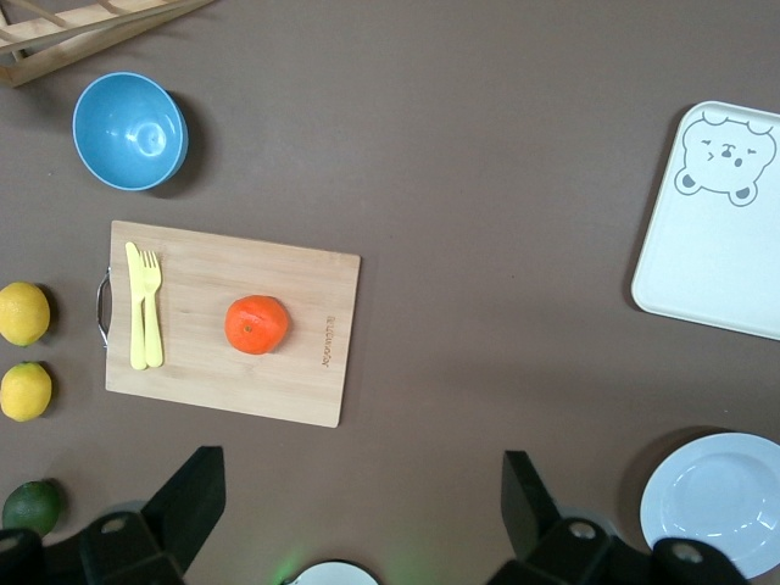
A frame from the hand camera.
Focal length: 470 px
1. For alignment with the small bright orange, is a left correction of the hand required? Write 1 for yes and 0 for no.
1
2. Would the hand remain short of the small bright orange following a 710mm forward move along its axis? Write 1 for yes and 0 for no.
0
